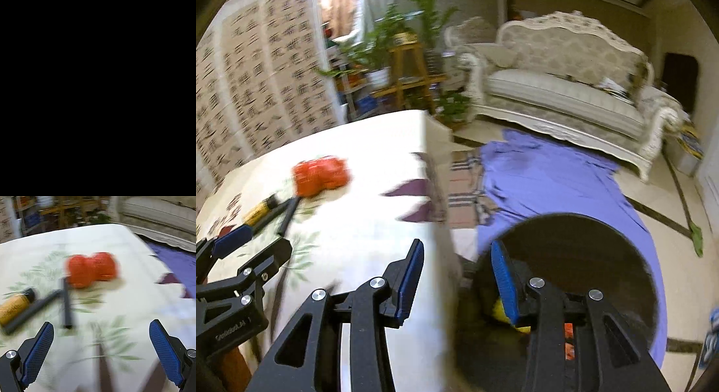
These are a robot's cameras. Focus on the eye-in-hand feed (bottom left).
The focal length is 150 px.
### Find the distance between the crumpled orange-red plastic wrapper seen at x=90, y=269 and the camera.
20.1 cm

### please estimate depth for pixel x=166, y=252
141.1 cm

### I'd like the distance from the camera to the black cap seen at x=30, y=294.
18.8 cm

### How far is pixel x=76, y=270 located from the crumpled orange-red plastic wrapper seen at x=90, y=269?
2.0 cm

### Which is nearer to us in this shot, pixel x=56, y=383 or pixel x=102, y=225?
pixel x=56, y=383

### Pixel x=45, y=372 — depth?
13.4 cm

